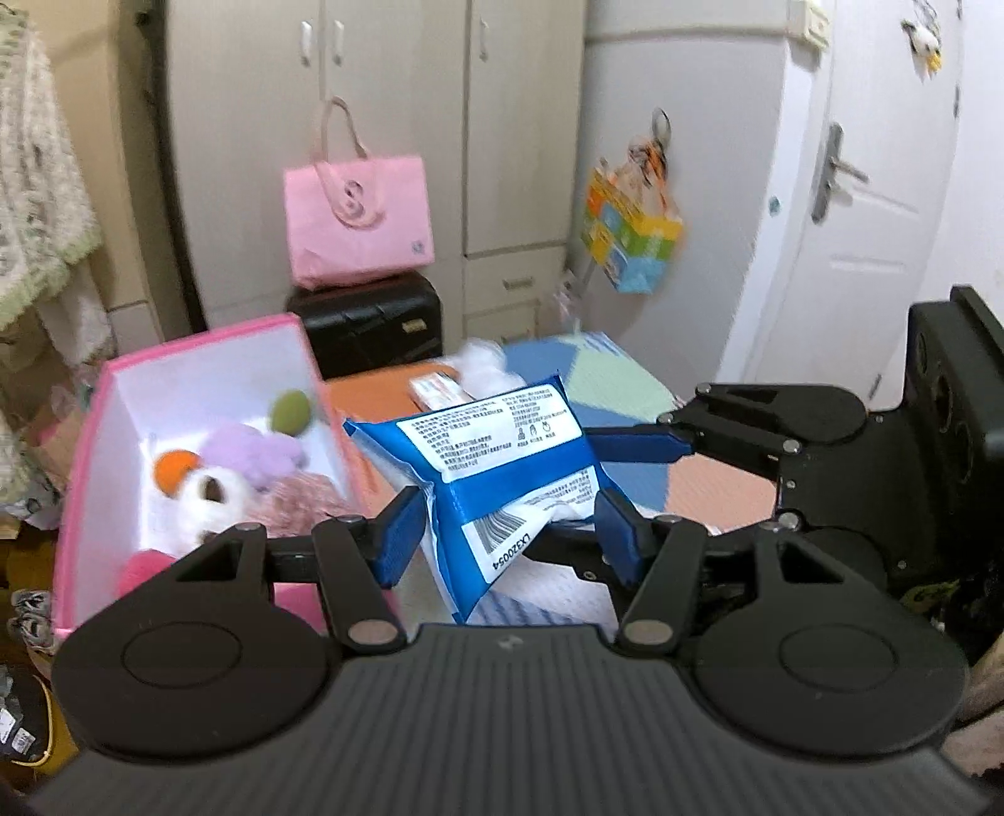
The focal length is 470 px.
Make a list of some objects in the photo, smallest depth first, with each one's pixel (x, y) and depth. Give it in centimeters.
1. white plush toy: [210, 499], 26.9 cm
2. orange ball: [172, 467], 32.6 cm
3. purple plush toy: [262, 459], 35.7 cm
4. pink white storage box: [146, 404], 36.1 cm
5. green plush toy: [290, 414], 41.1 cm
6. white door: [244, 89], 73.2 cm
7. white door: [398, 65], 86.9 cm
8. pink tote bag: [368, 219], 93.8 cm
9. colorful gift bag: [632, 225], 94.9 cm
10. black suitcase: [396, 320], 98.6 cm
11. white door: [526, 57], 99.1 cm
12. white wardrobe: [486, 92], 100.5 cm

